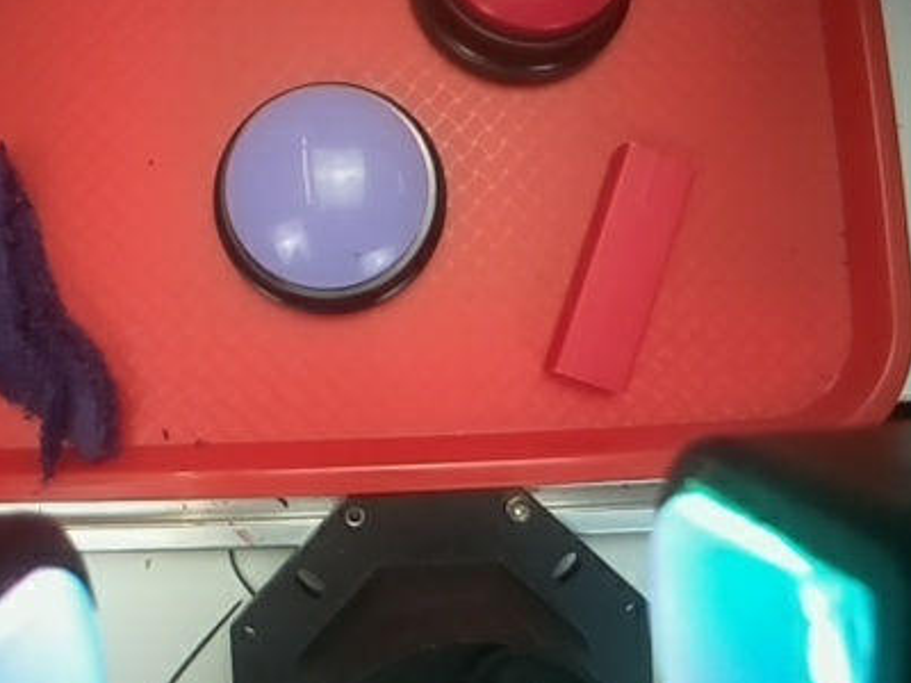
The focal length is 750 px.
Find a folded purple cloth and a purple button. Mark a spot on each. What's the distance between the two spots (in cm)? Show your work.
Folded purple cloth: at (7, 315), depth ≈ 26.3 cm
Purple button: at (329, 190), depth ≈ 25.9 cm
Offset in the image plane ≈ 12.2 cm
Depth offset = 26.3 - 25.9 = 0.4 cm
Straight-line distance = sqrt(offset in the image plane^2 + depth offset^2) = sqrt(12.2^2 + 0.4^2) = 12.2 cm
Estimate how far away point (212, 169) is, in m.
0.29
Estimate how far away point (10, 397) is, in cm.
27.3
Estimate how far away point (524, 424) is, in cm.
28.9
